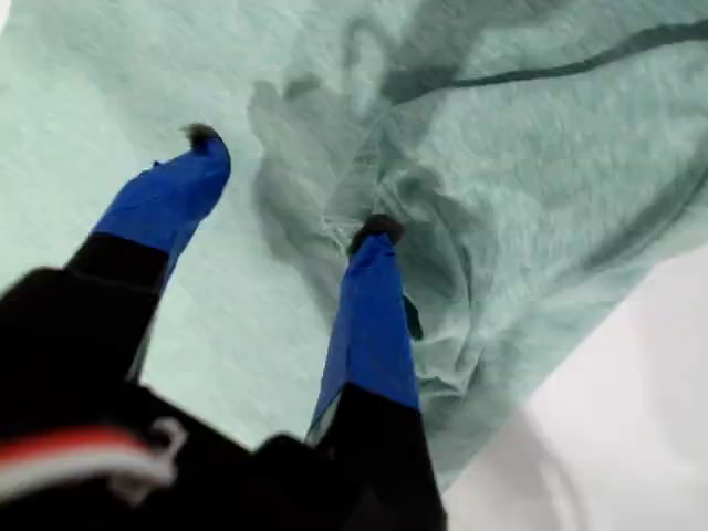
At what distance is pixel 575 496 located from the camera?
0.203m

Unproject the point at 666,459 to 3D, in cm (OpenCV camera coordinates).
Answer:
(10.6, 6.5, 18.4)

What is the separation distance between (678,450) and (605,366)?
0.122 feet

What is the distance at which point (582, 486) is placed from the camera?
20.0 centimetres

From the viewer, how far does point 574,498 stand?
203 millimetres

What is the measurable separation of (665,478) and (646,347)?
5.0 centimetres

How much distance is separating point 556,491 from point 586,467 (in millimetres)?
17

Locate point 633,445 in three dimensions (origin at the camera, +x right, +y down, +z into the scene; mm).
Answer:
(97, 61, 187)

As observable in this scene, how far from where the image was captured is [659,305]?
0.168 metres

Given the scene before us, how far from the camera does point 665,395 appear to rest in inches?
6.97

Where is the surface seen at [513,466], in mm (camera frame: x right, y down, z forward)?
(62, 76, 208)

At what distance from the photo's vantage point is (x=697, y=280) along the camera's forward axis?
6.35 inches

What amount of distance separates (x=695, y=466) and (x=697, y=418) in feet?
0.061

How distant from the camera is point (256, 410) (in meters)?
0.243

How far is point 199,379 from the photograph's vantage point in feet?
0.824

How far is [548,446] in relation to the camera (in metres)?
0.200

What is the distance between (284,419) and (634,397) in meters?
0.137

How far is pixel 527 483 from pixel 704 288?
98mm
